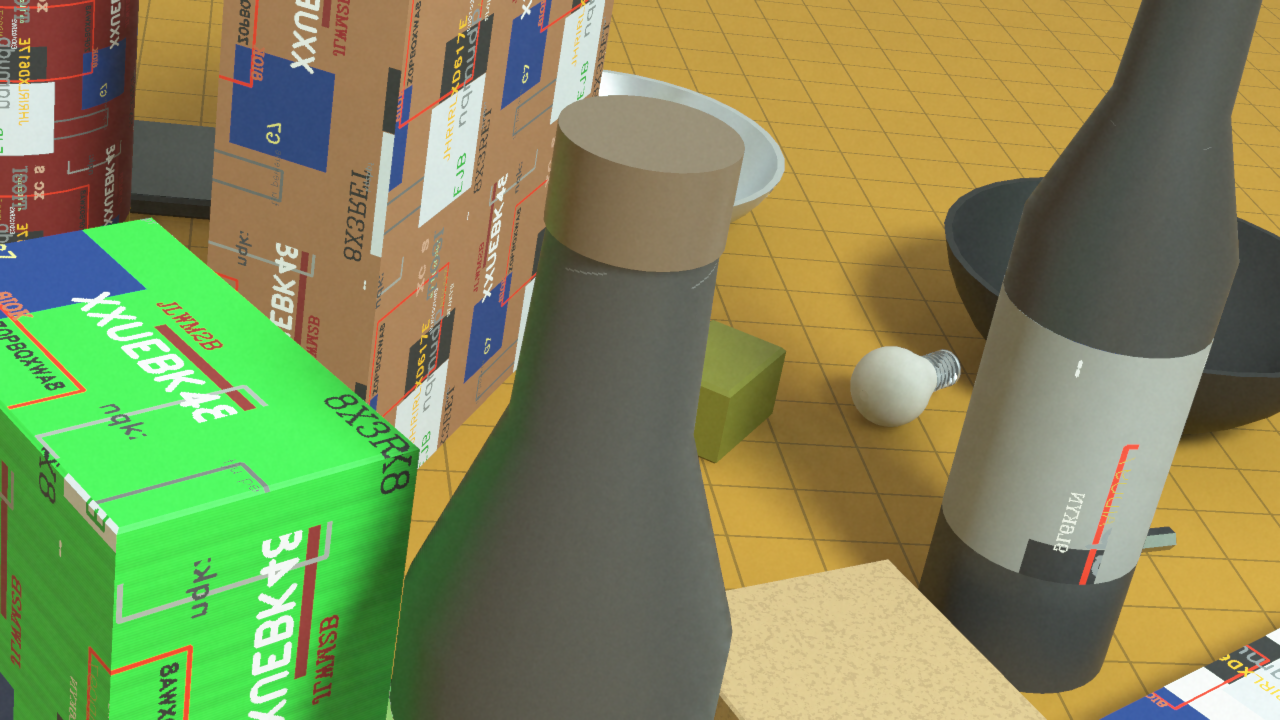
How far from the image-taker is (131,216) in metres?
0.77

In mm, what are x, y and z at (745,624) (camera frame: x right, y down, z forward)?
(29, 73, 558)

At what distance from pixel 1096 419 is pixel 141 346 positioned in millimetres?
274

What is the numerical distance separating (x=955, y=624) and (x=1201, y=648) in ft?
0.30

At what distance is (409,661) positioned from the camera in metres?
0.35

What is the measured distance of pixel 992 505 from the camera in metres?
0.58

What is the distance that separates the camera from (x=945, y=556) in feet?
1.96

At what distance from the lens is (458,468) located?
2.143 ft

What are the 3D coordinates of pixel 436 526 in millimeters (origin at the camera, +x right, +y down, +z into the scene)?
(-36, 29, 357)

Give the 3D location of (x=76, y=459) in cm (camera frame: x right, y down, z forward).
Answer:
(-9.9, 1.7, 35.4)

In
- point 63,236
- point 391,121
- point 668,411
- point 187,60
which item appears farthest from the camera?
point 187,60

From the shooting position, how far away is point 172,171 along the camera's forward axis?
792 millimetres

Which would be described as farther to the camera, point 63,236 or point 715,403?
point 715,403

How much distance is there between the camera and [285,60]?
0.55 metres

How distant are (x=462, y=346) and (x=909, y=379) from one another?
6.35 inches

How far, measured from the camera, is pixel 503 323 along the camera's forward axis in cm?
68.4

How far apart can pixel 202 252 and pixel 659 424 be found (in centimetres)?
45.9

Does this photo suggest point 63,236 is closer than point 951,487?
Yes

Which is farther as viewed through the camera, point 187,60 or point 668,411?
point 187,60

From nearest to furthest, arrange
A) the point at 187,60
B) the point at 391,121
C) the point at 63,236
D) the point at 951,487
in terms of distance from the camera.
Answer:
the point at 63,236
the point at 391,121
the point at 951,487
the point at 187,60

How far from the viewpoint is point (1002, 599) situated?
1.916ft

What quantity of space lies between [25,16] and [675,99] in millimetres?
346

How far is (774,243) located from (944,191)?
117mm
